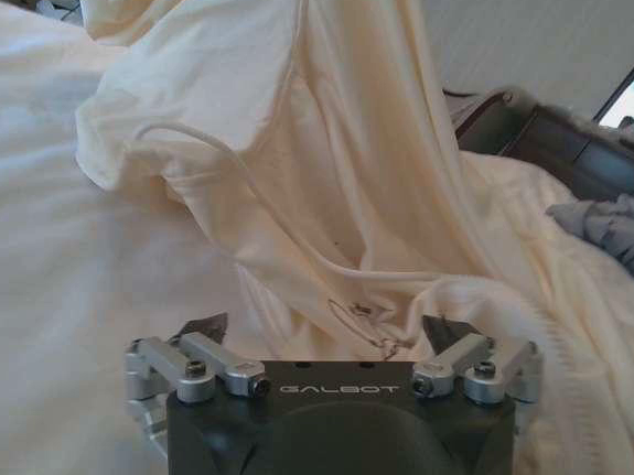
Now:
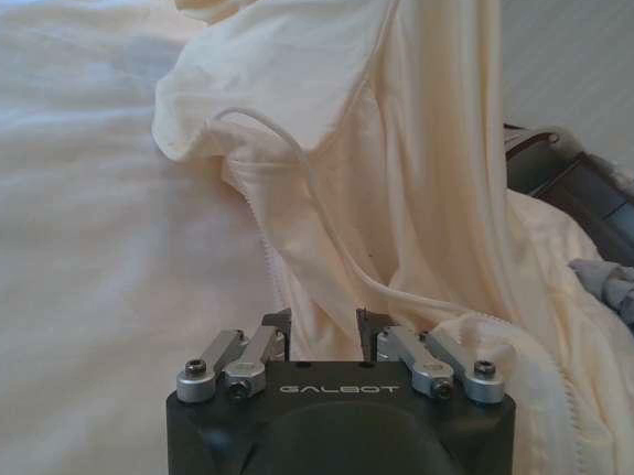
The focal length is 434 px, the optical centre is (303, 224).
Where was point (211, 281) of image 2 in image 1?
[169, 302]
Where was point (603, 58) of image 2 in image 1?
[536, 12]
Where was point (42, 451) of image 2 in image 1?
out of view
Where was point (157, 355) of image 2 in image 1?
[118, 391]
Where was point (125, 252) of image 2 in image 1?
[68, 292]
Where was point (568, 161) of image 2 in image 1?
[526, 116]
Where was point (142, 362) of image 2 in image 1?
[102, 401]
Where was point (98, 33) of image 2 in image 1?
[9, 77]
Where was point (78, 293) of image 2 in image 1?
[19, 345]
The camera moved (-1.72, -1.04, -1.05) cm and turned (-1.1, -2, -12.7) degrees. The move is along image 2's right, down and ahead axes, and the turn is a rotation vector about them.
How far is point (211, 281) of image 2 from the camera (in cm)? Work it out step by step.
Same point in image 1: (169, 302)
Lens distortion: small
Corrected for the turn = (169, 302) rotated by (1.1, 2, 12.7) degrees = (173, 263)
Shift in x = 173 - 211 = -38 px
Pixels from centre = 173 - 303 = -130 px
Depth = (focal length * move right - pixels from centre * move ahead) / shift = (434 * (-1.72) - (-130) * (-1.05)) / (-38) = (-746.48 - 136.5) / (-38) = -882.98 / (-38) = 23.2 cm
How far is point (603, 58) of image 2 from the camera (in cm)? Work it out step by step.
Same point in image 1: (536, 12)
Lens distortion: small
Corrected for the turn = (536, 12) rotated by (1.1, 2, 12.7) degrees = (601, 57)
Shift in x = 601 - 603 = -2 px, too small to triangulate
Depth: about 311.8 cm
